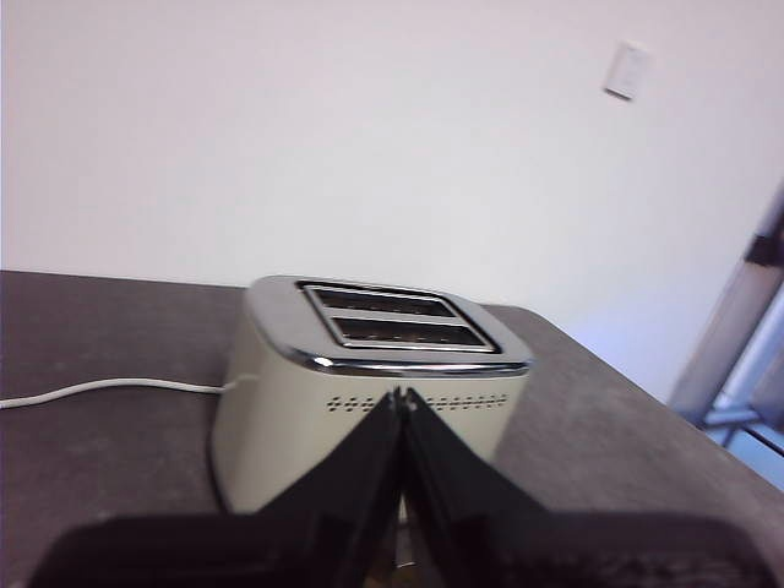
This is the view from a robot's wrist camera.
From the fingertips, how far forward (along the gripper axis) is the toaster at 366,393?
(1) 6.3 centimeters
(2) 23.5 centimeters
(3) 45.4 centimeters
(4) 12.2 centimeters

(2) 23.5 centimeters

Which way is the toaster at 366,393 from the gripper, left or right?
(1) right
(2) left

(2) left

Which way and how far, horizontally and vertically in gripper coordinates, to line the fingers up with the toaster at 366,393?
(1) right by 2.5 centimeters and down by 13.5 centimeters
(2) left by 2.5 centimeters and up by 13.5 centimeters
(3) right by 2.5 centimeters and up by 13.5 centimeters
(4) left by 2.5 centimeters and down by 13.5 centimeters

(4) left by 2.5 centimeters and down by 13.5 centimeters

